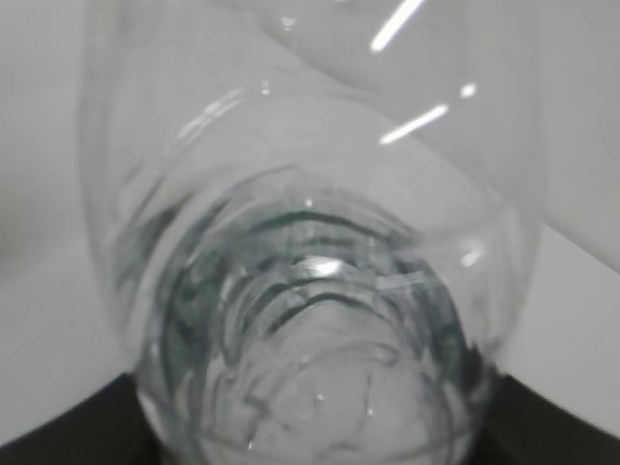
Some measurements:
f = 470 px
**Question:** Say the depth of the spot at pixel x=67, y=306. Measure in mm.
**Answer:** 206 millimetres

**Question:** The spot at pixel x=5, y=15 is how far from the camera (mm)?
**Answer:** 342 millimetres

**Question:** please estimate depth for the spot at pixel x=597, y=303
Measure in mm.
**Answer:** 406 millimetres

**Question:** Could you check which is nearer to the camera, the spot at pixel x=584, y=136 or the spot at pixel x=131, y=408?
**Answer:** The spot at pixel x=131, y=408

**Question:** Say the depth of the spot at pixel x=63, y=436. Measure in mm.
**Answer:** 65 millimetres

